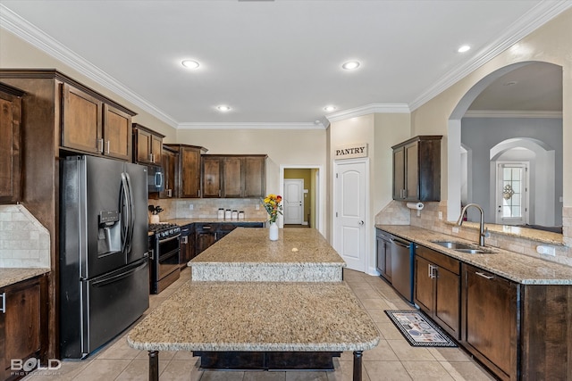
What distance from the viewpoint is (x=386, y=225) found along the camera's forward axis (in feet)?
15.0

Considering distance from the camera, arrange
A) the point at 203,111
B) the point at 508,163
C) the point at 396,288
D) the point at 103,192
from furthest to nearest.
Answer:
the point at 508,163 → the point at 203,111 → the point at 396,288 → the point at 103,192

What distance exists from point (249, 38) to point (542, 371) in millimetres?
3509

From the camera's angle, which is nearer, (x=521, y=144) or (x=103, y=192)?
(x=103, y=192)

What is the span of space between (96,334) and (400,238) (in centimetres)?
356

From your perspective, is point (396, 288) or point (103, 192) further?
point (396, 288)

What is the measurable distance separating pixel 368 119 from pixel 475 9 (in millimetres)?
2559

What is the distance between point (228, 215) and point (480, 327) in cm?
457

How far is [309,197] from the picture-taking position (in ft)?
34.5

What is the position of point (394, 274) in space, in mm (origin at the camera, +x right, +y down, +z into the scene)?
(1569, 1214, 3887)

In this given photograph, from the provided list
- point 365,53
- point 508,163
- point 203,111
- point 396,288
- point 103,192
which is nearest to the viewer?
point 103,192

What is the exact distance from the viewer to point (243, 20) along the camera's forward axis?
238 cm

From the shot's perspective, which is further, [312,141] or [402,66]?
[312,141]

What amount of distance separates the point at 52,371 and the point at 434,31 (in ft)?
14.7

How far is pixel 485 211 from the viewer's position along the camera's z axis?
531 cm

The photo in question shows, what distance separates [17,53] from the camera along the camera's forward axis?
2.43 meters

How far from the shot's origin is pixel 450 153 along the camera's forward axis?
11.7 ft

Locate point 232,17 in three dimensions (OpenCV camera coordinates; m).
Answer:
(-0.46, -1.50, 2.32)

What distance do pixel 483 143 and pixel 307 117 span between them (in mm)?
3515

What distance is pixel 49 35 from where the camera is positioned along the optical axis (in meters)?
2.57

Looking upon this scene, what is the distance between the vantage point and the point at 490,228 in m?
2.92

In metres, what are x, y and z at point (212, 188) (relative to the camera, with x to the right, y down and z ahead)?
(-1.54, -0.04, 5.61)

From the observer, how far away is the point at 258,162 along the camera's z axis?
5645 millimetres
